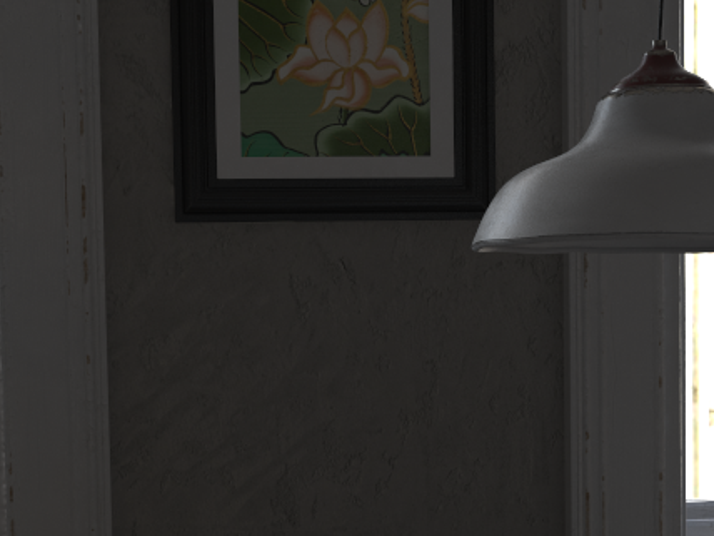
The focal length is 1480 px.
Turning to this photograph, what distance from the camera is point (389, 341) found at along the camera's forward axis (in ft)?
7.89

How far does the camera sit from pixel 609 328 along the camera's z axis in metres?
2.43

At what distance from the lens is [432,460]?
241cm

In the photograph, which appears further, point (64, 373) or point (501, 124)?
point (501, 124)

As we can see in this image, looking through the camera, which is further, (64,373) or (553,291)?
(553,291)

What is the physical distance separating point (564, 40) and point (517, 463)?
69 cm

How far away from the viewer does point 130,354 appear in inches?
92.1

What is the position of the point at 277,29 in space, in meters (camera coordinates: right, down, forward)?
(-0.13, -0.38, 2.39)

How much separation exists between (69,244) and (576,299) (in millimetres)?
818

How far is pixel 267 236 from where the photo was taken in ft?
7.81

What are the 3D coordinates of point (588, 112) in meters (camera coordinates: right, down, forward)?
(0.37, -0.25, 2.44)

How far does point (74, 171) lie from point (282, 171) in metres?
0.33

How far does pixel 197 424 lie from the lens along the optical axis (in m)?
2.35

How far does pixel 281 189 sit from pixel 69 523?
63cm

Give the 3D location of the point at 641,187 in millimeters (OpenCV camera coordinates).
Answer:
(255, -71, 1344)

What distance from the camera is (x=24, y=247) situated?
229 centimetres

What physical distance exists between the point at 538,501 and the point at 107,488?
2.32 feet

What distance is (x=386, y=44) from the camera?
241 cm

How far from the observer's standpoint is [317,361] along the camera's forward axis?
7.83ft

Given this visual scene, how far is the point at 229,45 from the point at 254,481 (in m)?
0.69
